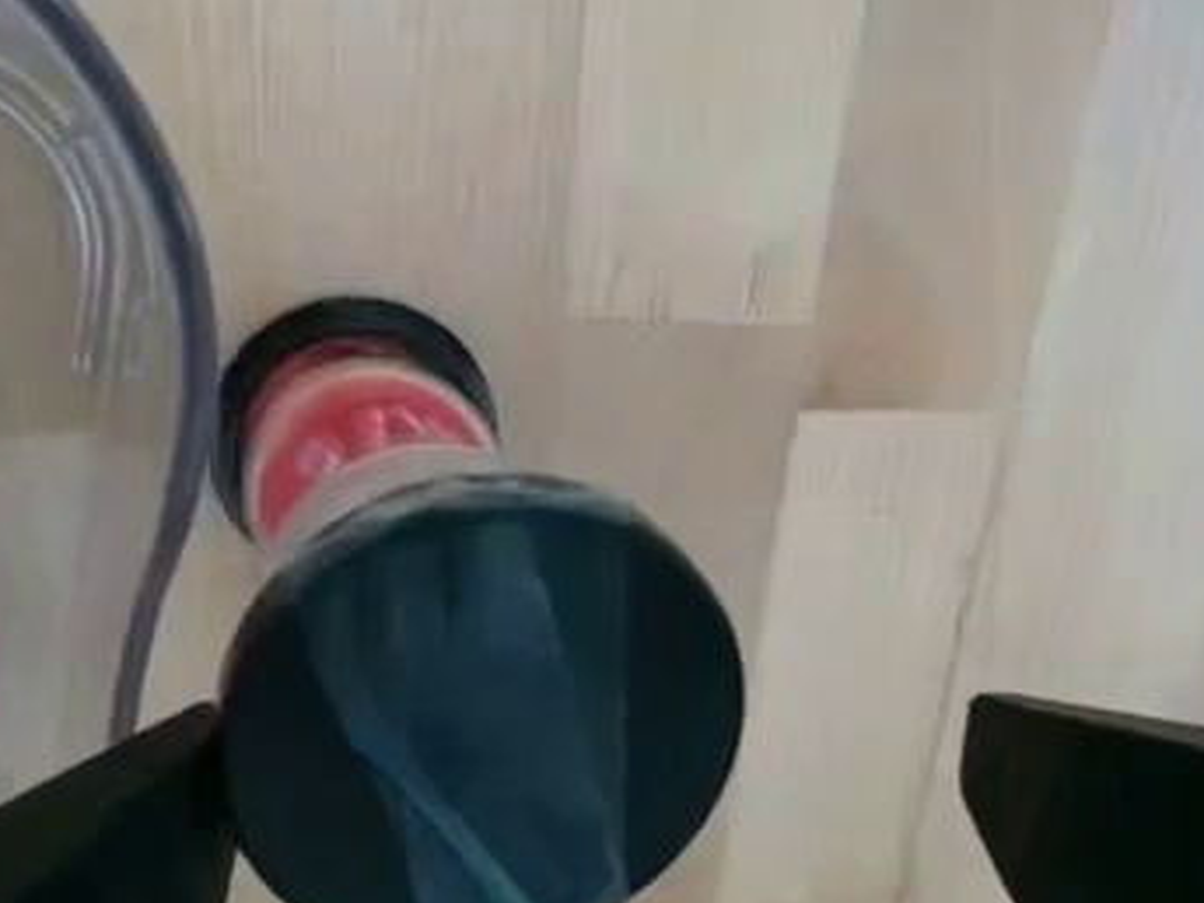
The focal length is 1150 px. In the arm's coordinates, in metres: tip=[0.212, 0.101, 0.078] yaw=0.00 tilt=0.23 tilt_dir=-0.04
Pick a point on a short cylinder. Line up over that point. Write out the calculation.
Short cylinder: pixel (474, 712)
Where the gripper would land: (624, 757)
Gap right in the image ≈ -0.016 m
Gap up in the image ≈ 0.011 m
Image right, in the arm's axes = (cos(yaw), sin(yaw)) = (cos(0.00), sin(0.00)) = (1.000, 0.000)
Image up, in the arm's axes = (-sin(yaw), cos(yaw)) = (0.000, 1.000)
Move = gap right × image right + gap up × image up = -0.016 × (1.000, 0.000) + 0.011 × (0.000, 1.000) = (-0.016, 0.011) m
Target = tip + move = (0.212, 0.101) + (-0.016, 0.011) = (0.196, 0.112) m
Distance to move = √((-0.016)² + 0.011²) = 0.019 m
Already lined up (within 0.02 m)? 0.019 < 0.02, so yes
